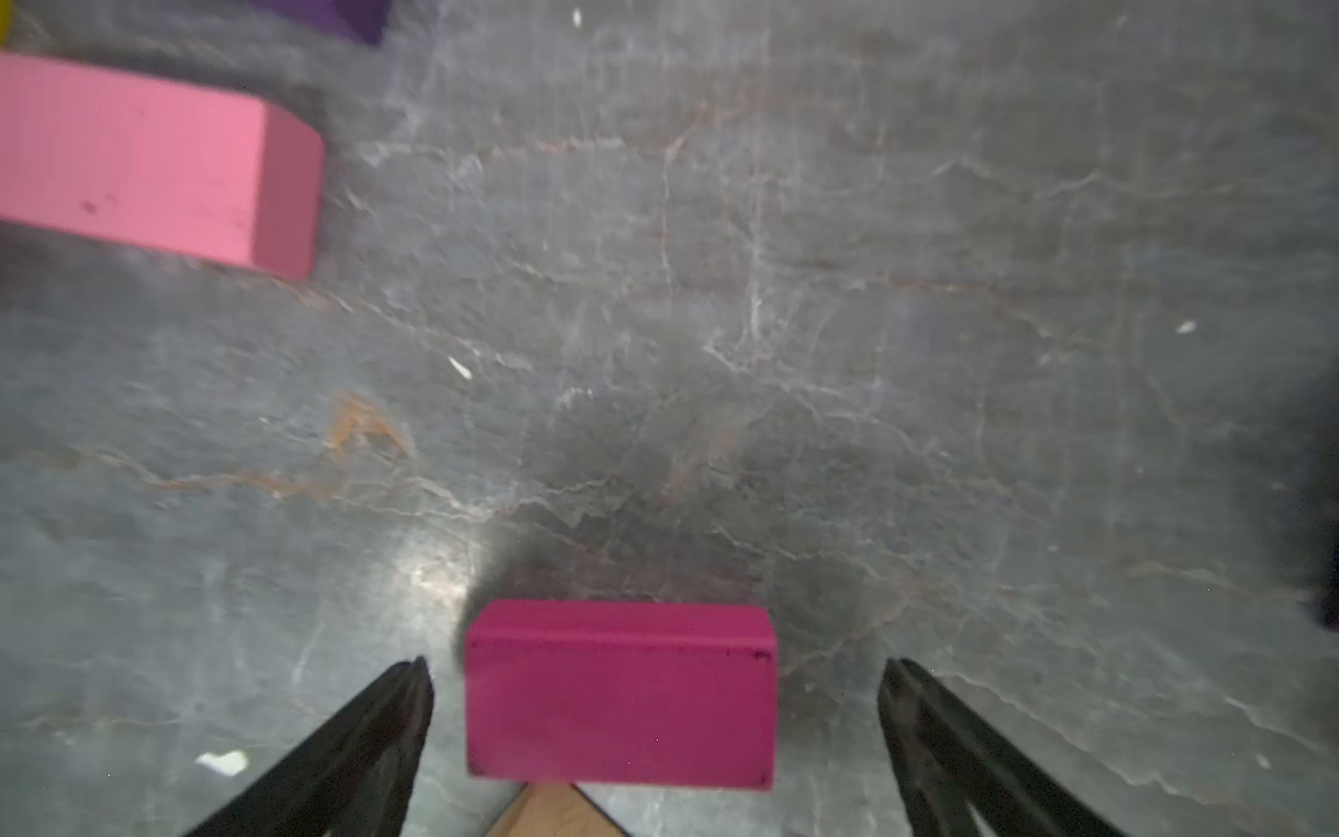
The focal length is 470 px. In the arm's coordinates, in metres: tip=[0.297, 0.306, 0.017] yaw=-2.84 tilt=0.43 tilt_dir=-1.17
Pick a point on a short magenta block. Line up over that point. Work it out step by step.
Short magenta block: pixel (619, 695)
Going straight down, the gripper lands at: (658, 684)
Error right in the picture ≈ -0.007 m
Error up in the picture ≈ 0.001 m
Picture right, in the arm's axes = (cos(yaw), sin(yaw)) = (cos(-2.84), sin(-2.84)) = (-0.955, -0.297)
Picture up, in the arm's axes = (-sin(yaw), cos(yaw)) = (0.297, -0.955)
Move = error right * picture right + error up * picture up = -0.007 * (-0.955, -0.297) + 0.001 * (0.297, -0.955) = (0.007, 0.001) m
Target = tip + move = (0.297, 0.306) + (0.007, 0.001) = (0.304, 0.307) m
Distance to move = sqrt(0.007^2 + 0.001^2) = 0.007 m
Already lined up (within 0.02 m)? 0.007 < 0.02, so yes
